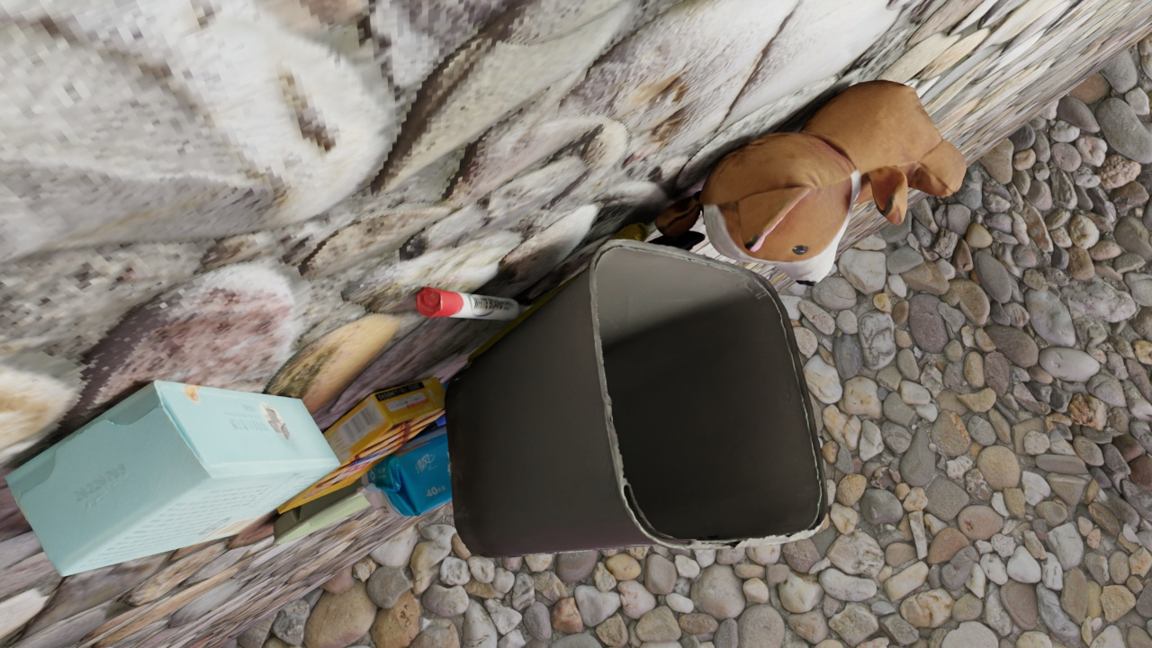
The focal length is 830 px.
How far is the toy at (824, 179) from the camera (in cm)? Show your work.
Edges: (667, 235), (900, 83)
True size across the view ≈ 20.1 cm
Size in the image = √((900 - 667)² + (235 - 83)²) = 278 px
Distance from the camera = focal length × true size / size in the image = 830 × 20.1 / 278 = 60.0 cm
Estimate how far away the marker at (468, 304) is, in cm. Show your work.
Edges: (416, 302), (521, 308)
True size across the view ≈ 6.6 cm
Size in the image = √((521 - 416)² + (308 - 302)²) = 105 px
Distance from the camera = focal length × true size / size in the image = 830 × 6.6 / 105 = 52.2 cm
